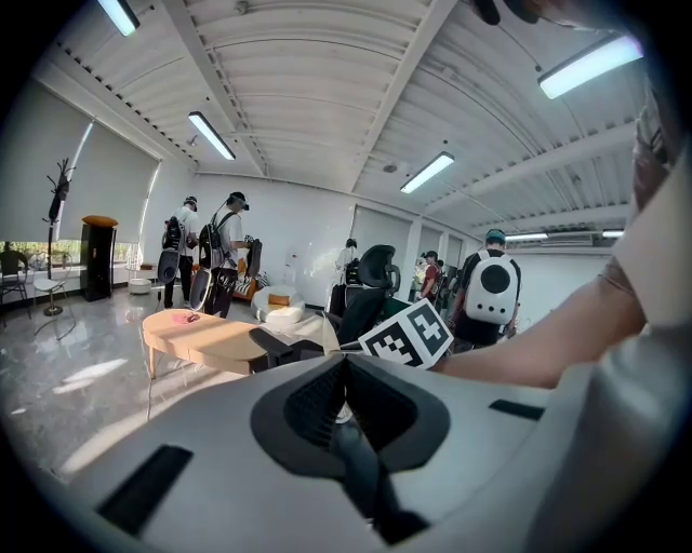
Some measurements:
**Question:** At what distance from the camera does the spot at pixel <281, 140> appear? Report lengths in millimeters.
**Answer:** 2049 mm

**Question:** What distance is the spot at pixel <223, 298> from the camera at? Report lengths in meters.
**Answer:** 1.594 m

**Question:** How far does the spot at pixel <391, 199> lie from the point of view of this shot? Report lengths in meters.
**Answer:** 3.459 m

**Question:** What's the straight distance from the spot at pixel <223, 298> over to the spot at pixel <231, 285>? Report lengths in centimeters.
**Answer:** 18.1 cm

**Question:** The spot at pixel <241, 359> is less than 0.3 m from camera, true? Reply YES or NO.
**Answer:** NO

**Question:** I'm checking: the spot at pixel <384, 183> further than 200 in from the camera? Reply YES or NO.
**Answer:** NO

